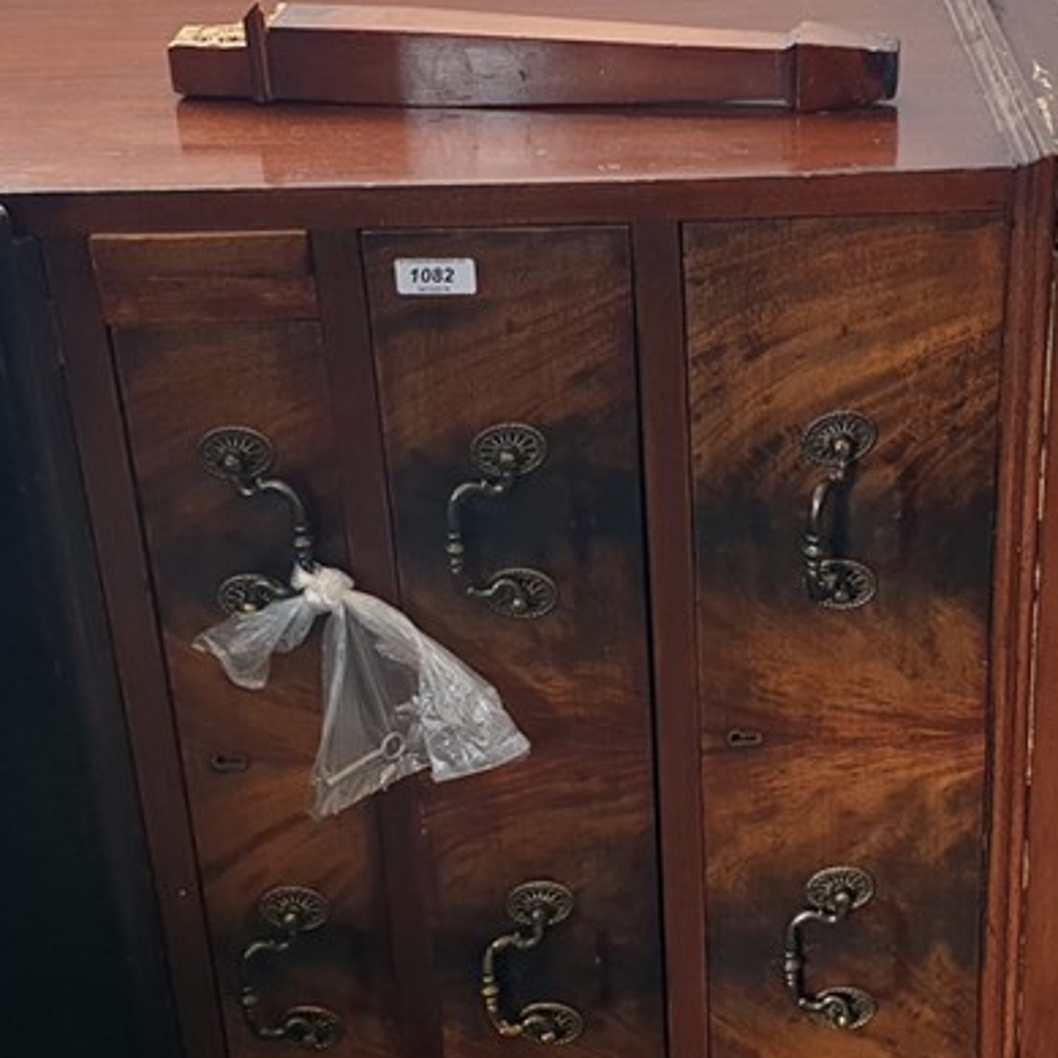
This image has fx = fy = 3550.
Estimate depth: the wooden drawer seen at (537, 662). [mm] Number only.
2004
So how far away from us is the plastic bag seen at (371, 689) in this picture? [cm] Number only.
200.2
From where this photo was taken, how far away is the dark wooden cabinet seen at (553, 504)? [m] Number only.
1.953
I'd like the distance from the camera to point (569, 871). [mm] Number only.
2068
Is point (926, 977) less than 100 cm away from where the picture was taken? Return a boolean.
false
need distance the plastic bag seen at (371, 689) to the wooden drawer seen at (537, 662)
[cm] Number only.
9.5
